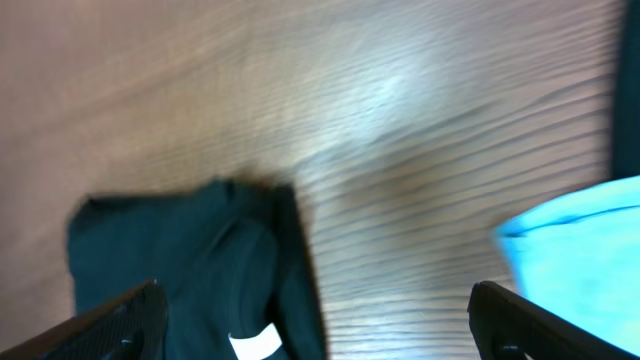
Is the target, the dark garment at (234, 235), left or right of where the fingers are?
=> left
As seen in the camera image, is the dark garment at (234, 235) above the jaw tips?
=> yes
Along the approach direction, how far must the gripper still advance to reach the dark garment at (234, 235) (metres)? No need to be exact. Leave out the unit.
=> 0.11
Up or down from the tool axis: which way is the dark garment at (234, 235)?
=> down
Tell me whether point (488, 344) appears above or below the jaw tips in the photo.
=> below
